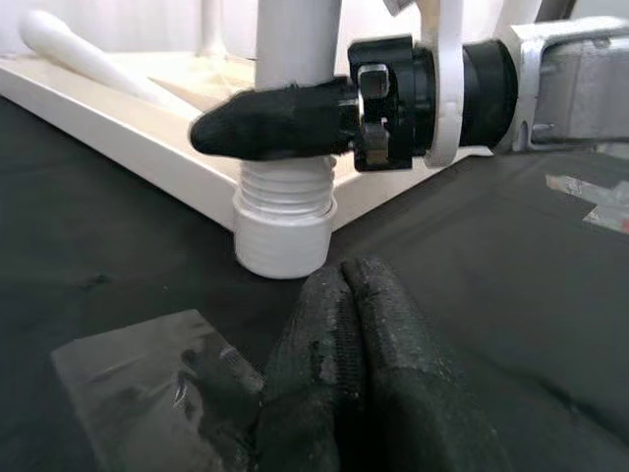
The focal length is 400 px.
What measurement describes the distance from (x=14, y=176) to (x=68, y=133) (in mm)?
97

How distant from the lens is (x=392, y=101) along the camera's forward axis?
0.542 ft

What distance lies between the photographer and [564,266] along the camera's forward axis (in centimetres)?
27.8

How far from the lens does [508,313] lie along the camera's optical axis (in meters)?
0.224

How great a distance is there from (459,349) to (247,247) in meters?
0.120

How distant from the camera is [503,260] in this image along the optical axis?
10.87 inches

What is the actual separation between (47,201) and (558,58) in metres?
0.302

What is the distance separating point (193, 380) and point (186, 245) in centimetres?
10.0

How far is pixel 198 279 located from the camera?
0.213m

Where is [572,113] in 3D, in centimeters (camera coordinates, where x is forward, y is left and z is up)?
(16.4, -10.5, 5.0)

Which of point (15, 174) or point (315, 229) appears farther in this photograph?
point (15, 174)

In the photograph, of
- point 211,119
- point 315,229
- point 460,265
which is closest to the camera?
point 211,119

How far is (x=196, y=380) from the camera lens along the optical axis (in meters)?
0.158

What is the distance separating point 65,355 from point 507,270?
0.251 metres

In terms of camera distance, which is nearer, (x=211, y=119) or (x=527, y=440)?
(x=527, y=440)

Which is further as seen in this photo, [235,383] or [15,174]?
[15,174]

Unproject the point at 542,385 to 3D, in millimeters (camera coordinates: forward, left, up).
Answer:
(179, -101, -68)

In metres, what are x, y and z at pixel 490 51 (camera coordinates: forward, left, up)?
(0.168, -0.073, 0.078)

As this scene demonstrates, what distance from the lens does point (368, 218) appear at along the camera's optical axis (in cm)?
30.2

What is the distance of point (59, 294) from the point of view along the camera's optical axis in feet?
0.626

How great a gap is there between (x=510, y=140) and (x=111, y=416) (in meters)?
0.195

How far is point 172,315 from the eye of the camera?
0.616 feet

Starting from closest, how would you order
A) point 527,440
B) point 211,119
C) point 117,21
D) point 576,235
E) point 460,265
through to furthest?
point 527,440 → point 211,119 → point 460,265 → point 576,235 → point 117,21
